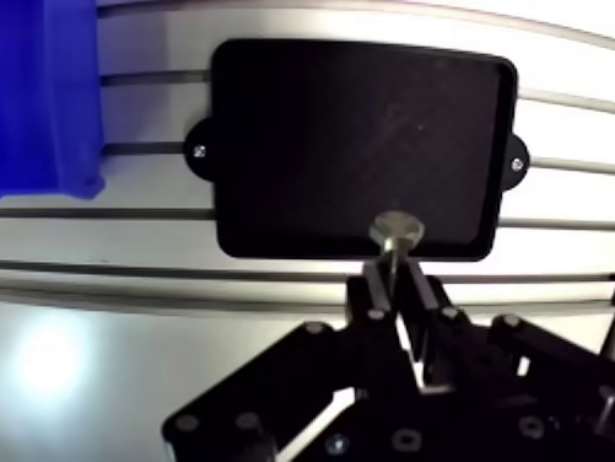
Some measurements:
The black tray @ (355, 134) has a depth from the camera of 30.8 cm.
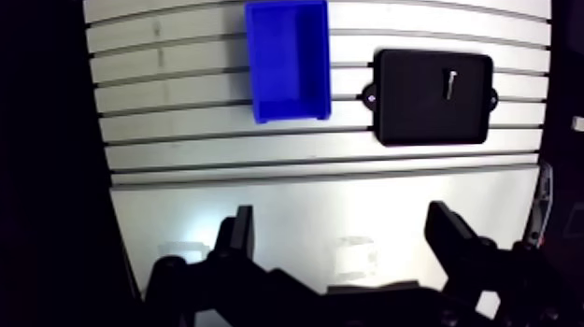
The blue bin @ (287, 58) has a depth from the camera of 50.4 cm.
